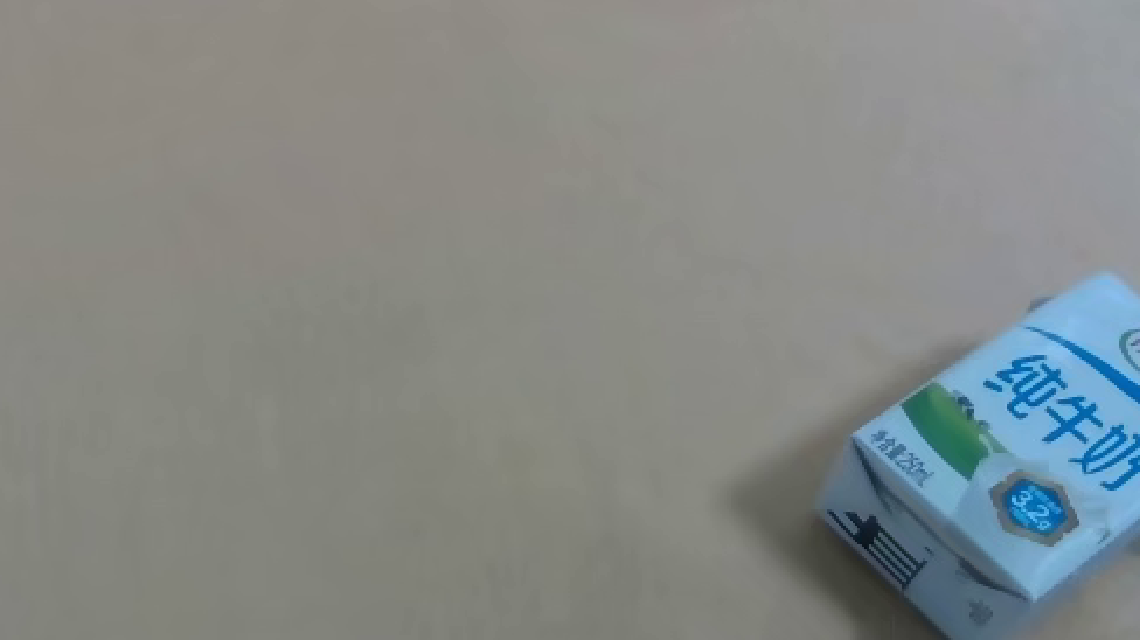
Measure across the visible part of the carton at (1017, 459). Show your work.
True span ~ 6.6 cm
Edge pixels: (953, 366), (1094, 570)
Span in pixels = sqrt((1094 - 953)**2 + (570 - 366)**2) = 248 px
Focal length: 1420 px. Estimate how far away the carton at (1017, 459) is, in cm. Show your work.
Depth = focal length * true span / span in pixels = 1420 * 6.6 / 248 = 37.8 cm
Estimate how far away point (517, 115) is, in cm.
51.7
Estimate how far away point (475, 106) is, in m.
0.520
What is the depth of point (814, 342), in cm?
46.0
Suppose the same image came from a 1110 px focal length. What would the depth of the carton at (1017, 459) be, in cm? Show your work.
Depth = focal length * true span / span in pixels = 1110 * 6.6 / 248 = 29.5 cm
